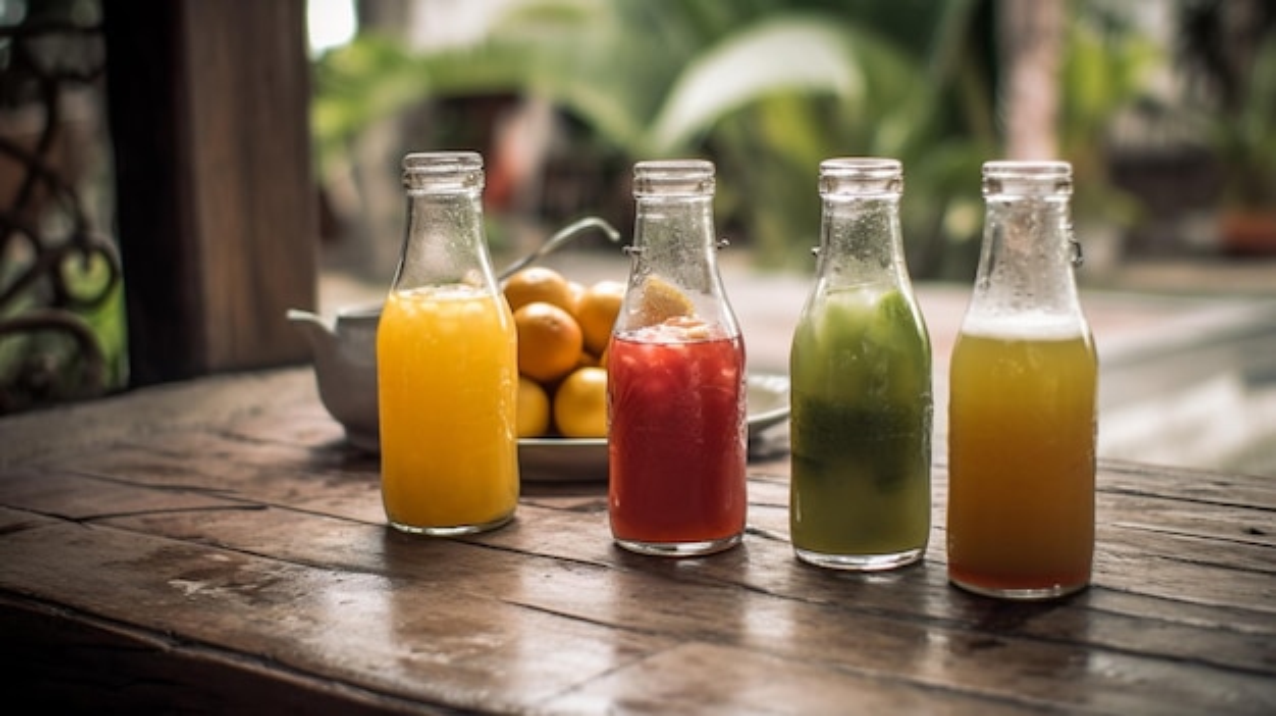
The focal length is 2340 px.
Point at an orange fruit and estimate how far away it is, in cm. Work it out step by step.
Position in the image: (547, 341)
Edges: (537, 300), (555, 380)
Size in the image = sqrt((555 - 537)**2 + (380 - 300)**2) = 82 px
Real size ~ 4.5 cm
Depth = focal length * real size / size in the image = 2340 * 4.5 / 82 = 128.4 cm
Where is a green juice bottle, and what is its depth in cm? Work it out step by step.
Position in the image: (859, 384)
Edges: (859, 568), (863, 160)
Size in the image = sqrt((863 - 859)**2 + (568 - 160)**2) = 408 px
Real size ~ 18.8 cm
Depth = focal length * real size / size in the image = 2340 * 18.8 / 408 = 107.8 cm
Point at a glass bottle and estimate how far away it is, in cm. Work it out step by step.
Position in the image: (1022, 398)
Edges: (1018, 598), (1030, 162)
Size in the image = sqrt((1030 - 1018)**2 + (598 - 162)**2) = 436 px
Real size ~ 19.3 cm
Depth = focal length * real size / size in the image = 2340 * 19.3 / 436 = 103.6 cm
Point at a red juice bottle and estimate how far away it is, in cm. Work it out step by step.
Position in the image: (677, 378)
Edges: (673, 162), (677, 553)
Size in the image = sqrt((677 - 673)**2 + (553 - 162)**2) = 391 px
Real size ~ 18.6 cm
Depth = focal length * real size / size in the image = 2340 * 18.6 / 391 = 111.3 cm
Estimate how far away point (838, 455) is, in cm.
107.8
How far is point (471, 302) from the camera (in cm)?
116.0
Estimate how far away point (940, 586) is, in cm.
106.7
